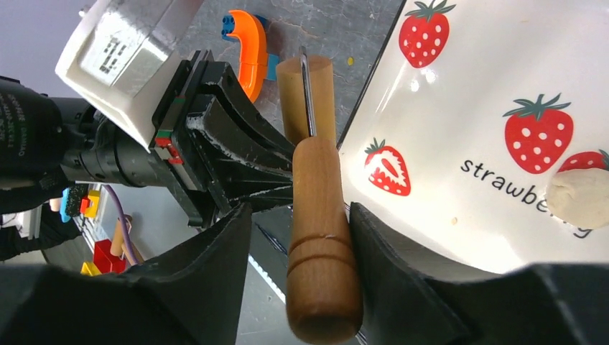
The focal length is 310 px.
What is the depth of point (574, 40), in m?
0.238
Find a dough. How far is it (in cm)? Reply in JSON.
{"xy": [578, 188], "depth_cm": 23.0}
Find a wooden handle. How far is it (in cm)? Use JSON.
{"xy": [324, 308], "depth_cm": 10.6}
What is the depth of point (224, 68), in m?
0.175
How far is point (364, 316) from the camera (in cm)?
11.9
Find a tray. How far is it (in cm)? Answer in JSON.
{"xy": [451, 163], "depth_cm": 30.0}
